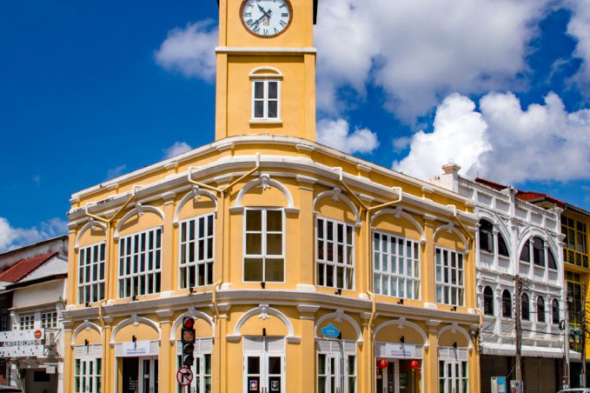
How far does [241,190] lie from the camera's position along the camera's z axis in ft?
88.2

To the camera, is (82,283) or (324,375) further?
(82,283)

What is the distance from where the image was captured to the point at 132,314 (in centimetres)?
3050

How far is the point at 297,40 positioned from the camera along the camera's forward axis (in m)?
30.6

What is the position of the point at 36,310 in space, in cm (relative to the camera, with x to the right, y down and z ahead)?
(-1276, 562, 3935)

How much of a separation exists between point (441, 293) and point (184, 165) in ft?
40.6

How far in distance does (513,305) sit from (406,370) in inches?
444

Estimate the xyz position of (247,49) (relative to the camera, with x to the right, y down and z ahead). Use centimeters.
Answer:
(-185, -570, 3040)

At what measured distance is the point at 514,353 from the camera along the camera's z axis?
1581 inches

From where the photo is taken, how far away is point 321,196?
27938mm

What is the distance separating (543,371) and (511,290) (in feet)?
22.7

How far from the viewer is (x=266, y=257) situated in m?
26.7

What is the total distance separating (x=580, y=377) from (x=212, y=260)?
2894cm

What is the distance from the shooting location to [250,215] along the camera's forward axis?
88.4 ft

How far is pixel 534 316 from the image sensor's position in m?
42.7

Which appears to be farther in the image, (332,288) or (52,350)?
(52,350)

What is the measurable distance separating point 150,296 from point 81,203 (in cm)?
749

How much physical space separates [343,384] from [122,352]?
29.9 ft

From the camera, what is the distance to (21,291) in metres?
40.6

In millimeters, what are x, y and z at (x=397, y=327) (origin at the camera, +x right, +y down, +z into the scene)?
(3972, 5054, 30806)
